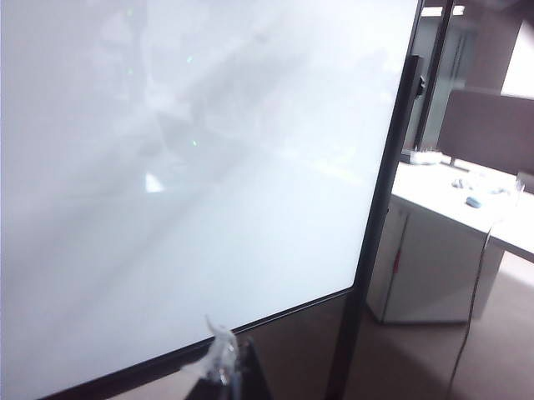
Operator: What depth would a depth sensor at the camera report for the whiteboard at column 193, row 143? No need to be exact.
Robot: 48cm from the camera.
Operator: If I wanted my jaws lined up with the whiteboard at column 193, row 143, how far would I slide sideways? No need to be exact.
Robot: 10cm to the left, more or less.
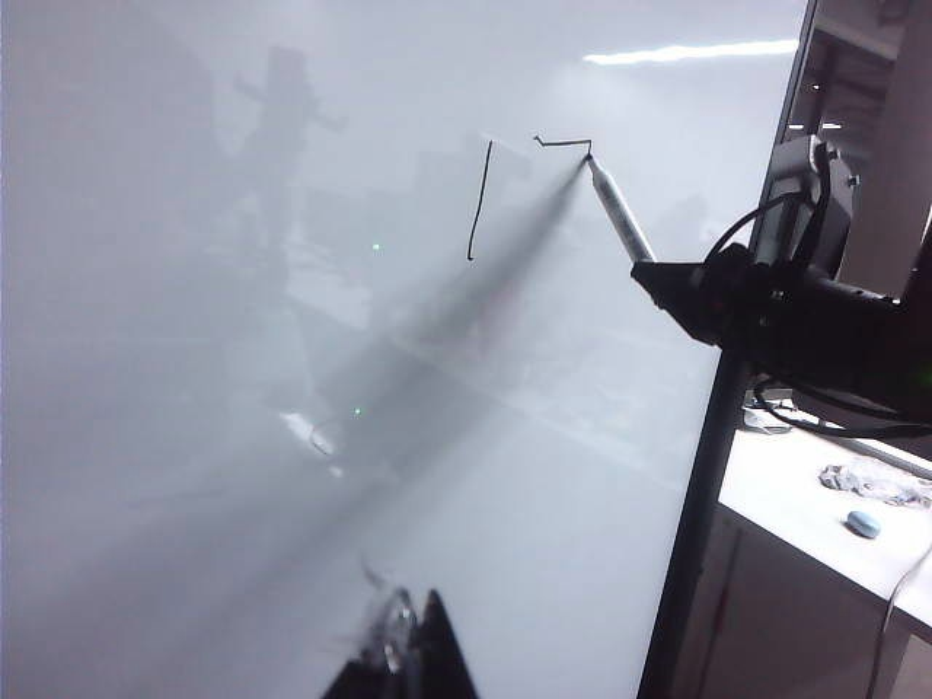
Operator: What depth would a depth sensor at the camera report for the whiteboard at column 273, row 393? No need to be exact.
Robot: 41cm from the camera.
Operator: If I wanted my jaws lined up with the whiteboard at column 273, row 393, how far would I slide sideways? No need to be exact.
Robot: 12cm to the left, more or less.
